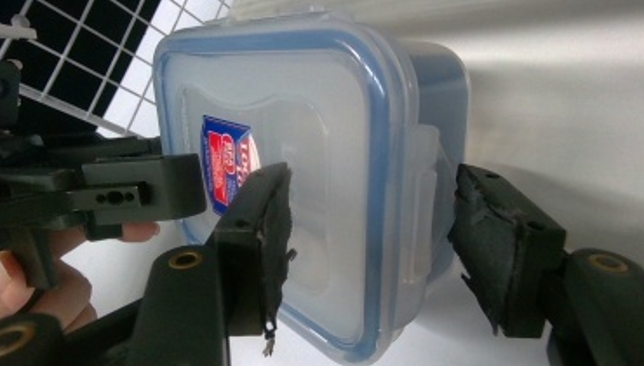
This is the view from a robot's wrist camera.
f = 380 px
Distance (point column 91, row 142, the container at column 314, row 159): 160 millimeters.
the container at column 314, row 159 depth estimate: 94 millimeters.
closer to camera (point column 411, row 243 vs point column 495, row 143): Point column 411, row 243.
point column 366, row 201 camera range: 82 millimeters.
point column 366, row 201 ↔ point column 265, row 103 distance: 45 millimeters.
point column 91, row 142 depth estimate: 200 millimeters.
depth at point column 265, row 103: 108 millimeters.
